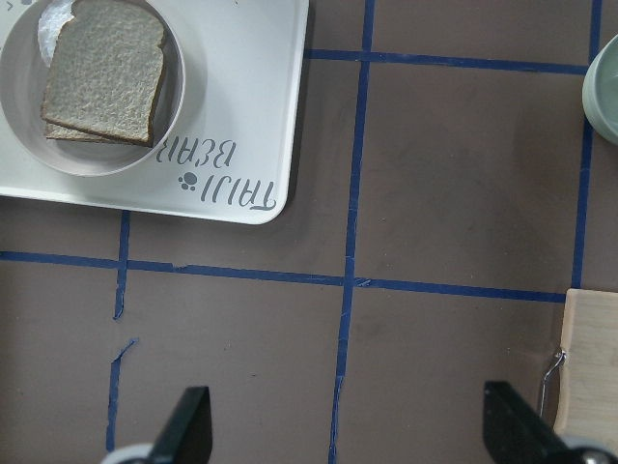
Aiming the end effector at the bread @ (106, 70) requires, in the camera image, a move up.
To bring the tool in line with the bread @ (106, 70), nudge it left.
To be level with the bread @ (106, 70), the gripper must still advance 30.4 centimetres.
